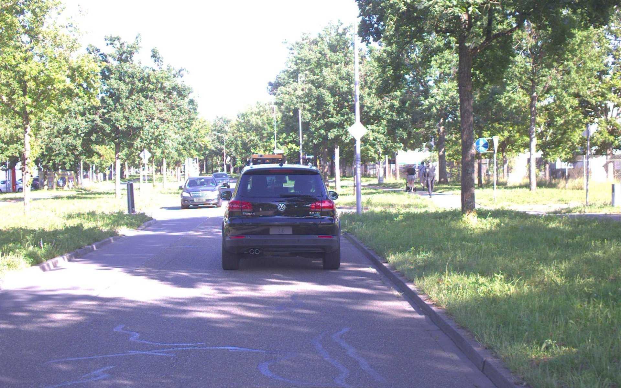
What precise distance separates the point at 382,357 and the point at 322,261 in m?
7.42

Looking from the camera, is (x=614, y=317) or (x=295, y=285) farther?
(x=295, y=285)

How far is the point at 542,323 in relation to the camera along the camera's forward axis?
365 inches

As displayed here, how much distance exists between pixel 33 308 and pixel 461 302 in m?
5.08

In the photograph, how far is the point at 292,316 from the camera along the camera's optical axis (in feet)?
38.6

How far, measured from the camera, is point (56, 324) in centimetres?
1151

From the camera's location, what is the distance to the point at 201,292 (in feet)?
46.7

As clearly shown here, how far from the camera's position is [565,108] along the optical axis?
186 feet

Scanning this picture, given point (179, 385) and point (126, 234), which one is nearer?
point (179, 385)

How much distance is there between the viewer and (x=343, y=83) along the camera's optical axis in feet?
175

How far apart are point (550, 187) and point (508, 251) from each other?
4194cm

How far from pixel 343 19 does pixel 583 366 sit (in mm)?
61235

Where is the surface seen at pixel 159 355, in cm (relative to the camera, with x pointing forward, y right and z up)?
(933, -125, -139)

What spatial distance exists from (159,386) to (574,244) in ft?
36.7

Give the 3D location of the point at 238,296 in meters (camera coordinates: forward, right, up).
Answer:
(13.81, -0.87, -1.32)

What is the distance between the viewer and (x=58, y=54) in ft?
113

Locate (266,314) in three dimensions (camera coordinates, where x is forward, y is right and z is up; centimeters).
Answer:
(1204, -46, -134)

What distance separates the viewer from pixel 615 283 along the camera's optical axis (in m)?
11.7

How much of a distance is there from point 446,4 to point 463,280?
29.8 feet

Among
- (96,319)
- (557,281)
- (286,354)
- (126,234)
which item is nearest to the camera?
(286,354)

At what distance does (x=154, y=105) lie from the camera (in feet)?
195

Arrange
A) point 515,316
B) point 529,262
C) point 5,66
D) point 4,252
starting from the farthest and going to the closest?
point 5,66
point 4,252
point 529,262
point 515,316
